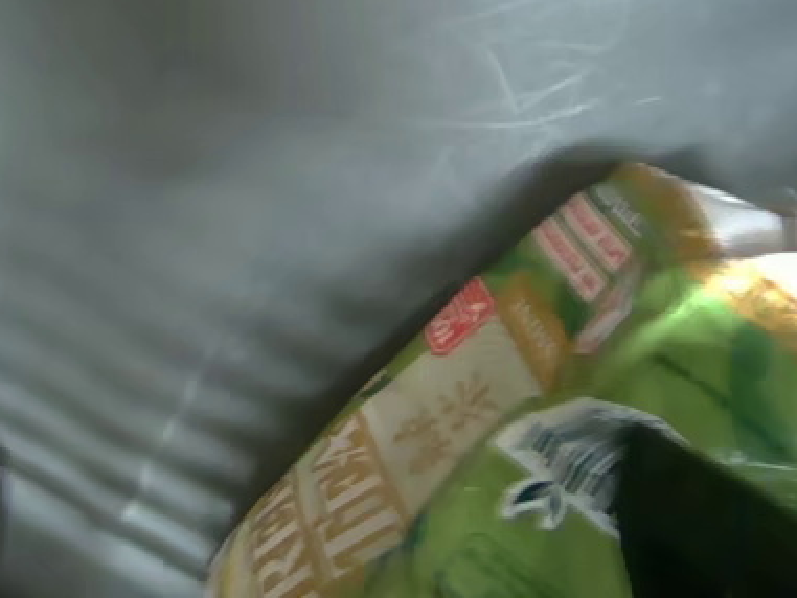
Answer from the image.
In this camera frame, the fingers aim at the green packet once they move up.
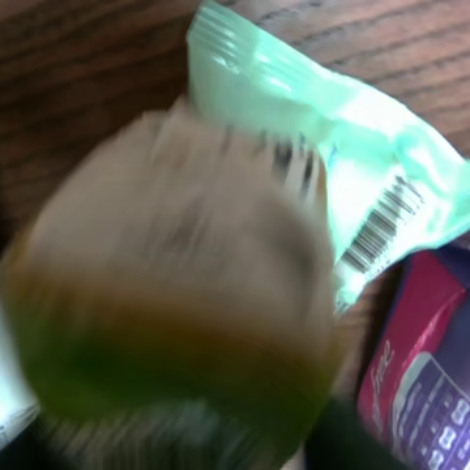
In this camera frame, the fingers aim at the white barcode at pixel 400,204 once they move up.
